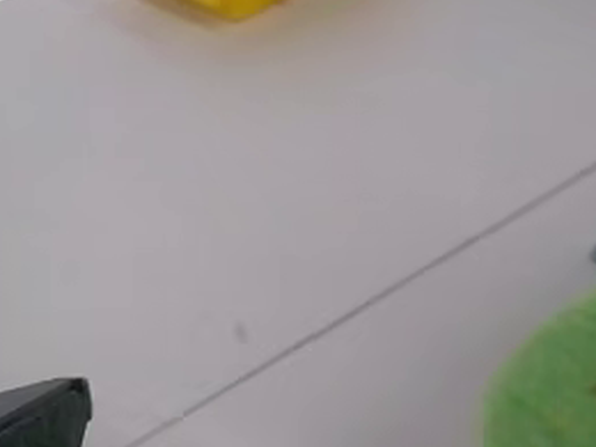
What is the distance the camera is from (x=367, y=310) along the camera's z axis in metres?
0.370

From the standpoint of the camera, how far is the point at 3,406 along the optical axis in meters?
0.085

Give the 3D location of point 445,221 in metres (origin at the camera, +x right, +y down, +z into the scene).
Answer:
(0.066, 0.000, 0.411)

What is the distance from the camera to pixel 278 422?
1.070 ft

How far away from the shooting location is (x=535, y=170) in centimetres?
43.8

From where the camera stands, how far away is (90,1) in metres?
0.627

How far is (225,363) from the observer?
0.353 meters

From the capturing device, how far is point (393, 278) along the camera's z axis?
15.14 inches

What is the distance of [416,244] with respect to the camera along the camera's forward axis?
0.401 meters

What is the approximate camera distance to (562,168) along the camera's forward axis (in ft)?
1.434

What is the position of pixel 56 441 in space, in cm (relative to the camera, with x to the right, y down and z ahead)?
(-2.4, 2.2, 8.9)

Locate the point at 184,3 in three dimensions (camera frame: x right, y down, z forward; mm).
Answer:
(-73, -140, 612)
